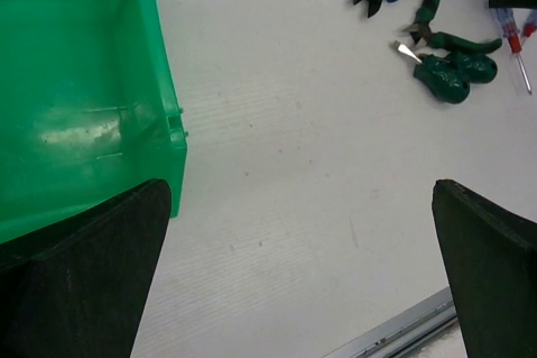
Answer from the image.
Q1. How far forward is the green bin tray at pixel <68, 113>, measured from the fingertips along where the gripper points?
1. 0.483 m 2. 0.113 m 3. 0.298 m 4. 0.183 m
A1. 2.

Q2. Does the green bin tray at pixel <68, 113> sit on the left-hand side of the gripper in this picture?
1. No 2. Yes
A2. 2.

